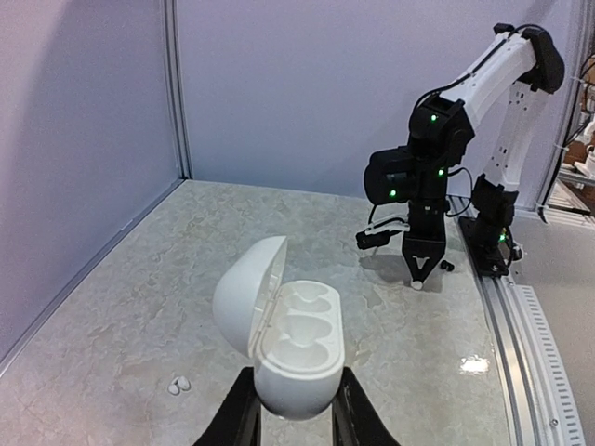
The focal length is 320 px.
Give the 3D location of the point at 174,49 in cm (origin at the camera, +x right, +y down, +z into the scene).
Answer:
(-31.6, -44.2, 70.8)

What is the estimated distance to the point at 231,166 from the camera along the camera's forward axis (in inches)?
34.27

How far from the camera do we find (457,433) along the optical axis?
0.280 metres

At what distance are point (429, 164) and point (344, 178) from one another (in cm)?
42.3

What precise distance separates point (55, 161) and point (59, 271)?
20.5cm

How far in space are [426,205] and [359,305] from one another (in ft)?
0.595

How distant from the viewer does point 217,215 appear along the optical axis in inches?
27.01

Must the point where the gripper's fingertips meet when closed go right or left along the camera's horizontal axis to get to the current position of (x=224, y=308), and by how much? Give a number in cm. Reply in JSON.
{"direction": "left", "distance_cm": 1.9}

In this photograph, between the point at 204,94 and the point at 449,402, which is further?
the point at 204,94

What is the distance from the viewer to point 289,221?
66.6 cm

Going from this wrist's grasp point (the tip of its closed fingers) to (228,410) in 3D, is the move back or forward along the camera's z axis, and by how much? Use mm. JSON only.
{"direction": "back", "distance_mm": 25}

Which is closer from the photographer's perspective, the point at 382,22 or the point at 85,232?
the point at 85,232

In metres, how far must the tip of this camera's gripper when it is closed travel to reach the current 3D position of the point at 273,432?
0.281

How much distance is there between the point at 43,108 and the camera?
391 millimetres

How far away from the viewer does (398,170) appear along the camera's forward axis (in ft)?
1.294

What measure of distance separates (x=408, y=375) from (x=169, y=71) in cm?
84.8

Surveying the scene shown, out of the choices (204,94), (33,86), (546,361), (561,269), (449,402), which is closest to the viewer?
(449,402)

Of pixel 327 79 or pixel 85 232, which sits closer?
pixel 85 232

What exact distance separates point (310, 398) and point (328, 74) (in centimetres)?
72.4

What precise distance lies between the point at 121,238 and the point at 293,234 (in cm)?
37.7

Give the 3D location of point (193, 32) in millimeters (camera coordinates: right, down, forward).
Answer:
(-258, -476, 683)

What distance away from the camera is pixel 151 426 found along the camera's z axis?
29.1 cm

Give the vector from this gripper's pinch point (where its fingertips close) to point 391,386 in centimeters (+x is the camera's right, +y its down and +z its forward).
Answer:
(12.1, 15.9, 25.4)

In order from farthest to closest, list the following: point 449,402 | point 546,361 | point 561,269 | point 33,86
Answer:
point 561,269 > point 33,86 > point 546,361 > point 449,402

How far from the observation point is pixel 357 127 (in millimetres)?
735

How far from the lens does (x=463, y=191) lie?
77.4cm

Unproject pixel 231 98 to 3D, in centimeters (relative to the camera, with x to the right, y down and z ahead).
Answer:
(-16.5, -30.8, 76.5)
